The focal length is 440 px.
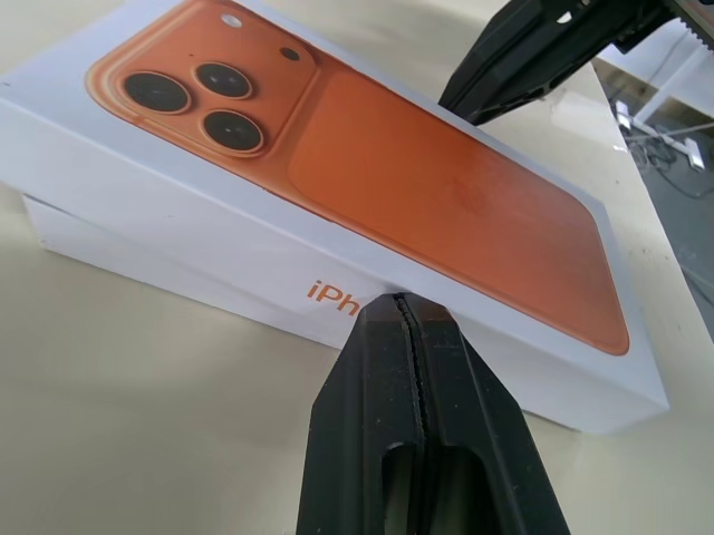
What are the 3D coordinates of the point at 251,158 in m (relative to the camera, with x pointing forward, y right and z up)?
(0.099, -0.024, 0.025)

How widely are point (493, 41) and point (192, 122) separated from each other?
12.0cm

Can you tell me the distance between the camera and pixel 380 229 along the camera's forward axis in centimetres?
10.4

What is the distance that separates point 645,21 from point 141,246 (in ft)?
0.553

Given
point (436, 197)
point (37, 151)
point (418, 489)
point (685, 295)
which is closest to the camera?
point (418, 489)

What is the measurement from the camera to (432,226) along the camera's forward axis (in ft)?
0.365

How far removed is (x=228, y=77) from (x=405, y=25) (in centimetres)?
22.5

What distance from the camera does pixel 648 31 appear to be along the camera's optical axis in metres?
0.148

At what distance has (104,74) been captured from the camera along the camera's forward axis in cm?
9.5

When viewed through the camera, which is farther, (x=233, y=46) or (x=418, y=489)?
(x=233, y=46)

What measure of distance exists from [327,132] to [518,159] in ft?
0.268

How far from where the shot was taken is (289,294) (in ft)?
0.351

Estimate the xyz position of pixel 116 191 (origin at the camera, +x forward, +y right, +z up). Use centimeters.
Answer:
(9.1, -5.0, 1.6)

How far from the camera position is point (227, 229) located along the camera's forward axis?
9.4 centimetres

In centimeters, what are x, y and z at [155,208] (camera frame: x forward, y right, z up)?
(9.3, -4.3, 1.3)

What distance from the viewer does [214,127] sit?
100mm

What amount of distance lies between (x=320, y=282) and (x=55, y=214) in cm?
6.4

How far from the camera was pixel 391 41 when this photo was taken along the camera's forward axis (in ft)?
0.899

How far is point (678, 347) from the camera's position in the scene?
0.193 m

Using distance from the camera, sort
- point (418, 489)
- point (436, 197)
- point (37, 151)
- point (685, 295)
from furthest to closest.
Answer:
point (685, 295), point (436, 197), point (37, 151), point (418, 489)

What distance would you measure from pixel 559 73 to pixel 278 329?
134mm

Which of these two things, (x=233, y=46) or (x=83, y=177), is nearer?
(x=83, y=177)
